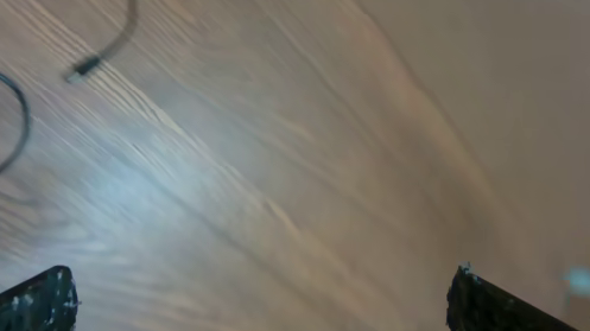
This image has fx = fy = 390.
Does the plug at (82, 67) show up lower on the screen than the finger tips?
No.
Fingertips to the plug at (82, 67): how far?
403 millimetres.
